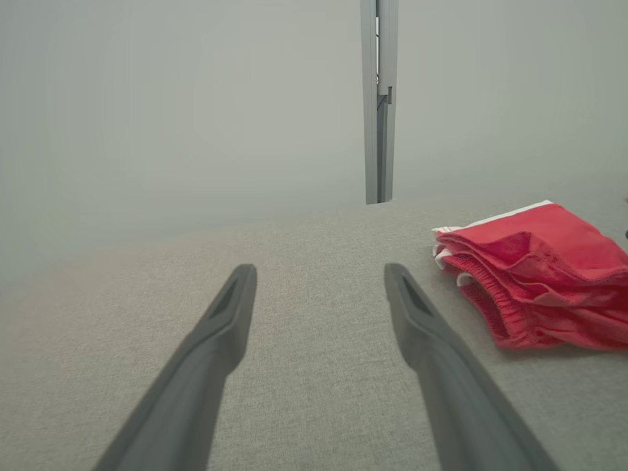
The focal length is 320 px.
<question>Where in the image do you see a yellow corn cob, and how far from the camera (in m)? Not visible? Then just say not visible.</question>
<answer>not visible</answer>
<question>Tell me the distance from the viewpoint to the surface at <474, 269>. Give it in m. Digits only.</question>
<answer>0.223</answer>
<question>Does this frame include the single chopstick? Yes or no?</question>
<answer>no</answer>
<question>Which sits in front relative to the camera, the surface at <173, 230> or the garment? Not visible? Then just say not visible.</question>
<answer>garment</answer>
